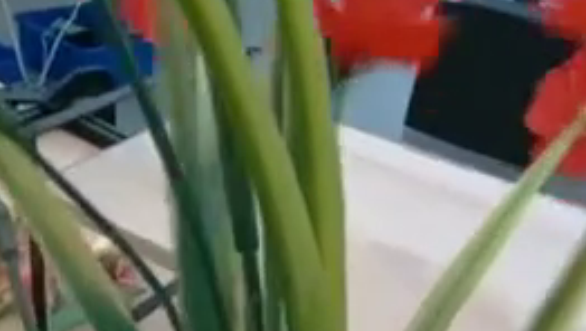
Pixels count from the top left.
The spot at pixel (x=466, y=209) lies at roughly 42.2cm from the camera.
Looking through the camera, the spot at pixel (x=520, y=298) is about 36.2cm away.
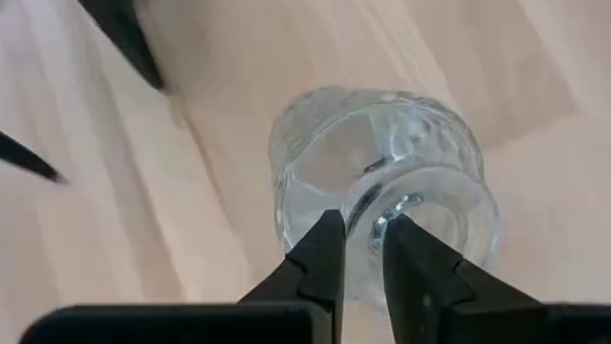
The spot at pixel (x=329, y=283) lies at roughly 6.6cm from the camera.
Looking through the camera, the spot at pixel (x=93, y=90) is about 27.4cm away.
